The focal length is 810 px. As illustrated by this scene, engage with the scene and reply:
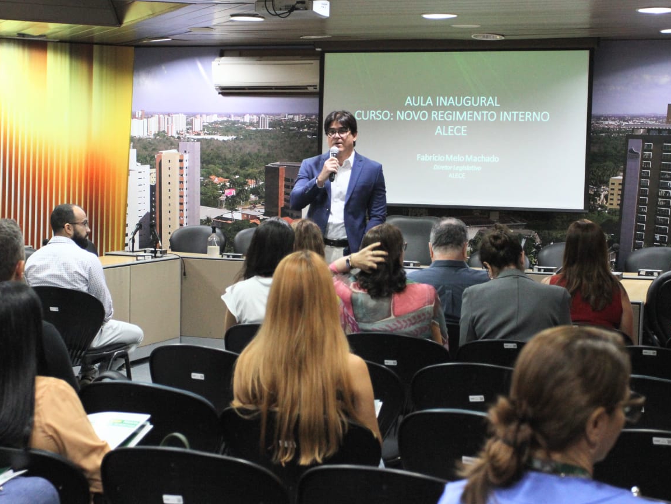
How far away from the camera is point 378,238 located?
3.66 m

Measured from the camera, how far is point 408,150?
859 cm

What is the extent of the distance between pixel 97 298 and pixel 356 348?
1948 mm

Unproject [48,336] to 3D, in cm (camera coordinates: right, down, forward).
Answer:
(-92, 27, 260)

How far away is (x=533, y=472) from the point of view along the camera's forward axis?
51.6 inches

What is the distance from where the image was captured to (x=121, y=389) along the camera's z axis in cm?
252

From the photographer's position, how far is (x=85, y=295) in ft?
14.8

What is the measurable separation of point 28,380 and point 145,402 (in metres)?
0.46

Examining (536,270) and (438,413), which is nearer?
(438,413)

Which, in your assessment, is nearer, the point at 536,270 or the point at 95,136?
the point at 536,270

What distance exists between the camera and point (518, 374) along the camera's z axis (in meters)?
1.33

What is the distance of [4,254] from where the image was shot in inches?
125

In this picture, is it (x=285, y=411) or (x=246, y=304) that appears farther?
(x=246, y=304)

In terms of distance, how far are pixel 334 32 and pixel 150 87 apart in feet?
9.13

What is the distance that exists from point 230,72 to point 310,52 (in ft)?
3.21

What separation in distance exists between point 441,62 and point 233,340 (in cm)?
555

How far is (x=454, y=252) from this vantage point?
13.5 feet

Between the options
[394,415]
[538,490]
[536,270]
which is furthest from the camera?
[536,270]

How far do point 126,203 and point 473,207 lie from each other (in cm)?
416

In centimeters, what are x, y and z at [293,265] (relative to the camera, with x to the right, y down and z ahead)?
(-13, 4, 242)

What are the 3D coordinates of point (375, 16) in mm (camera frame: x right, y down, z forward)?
(343, -1998, 6902)

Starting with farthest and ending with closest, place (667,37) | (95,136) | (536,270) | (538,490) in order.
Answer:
1. (95,136)
2. (667,37)
3. (536,270)
4. (538,490)

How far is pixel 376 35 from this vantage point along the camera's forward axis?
26.6 ft
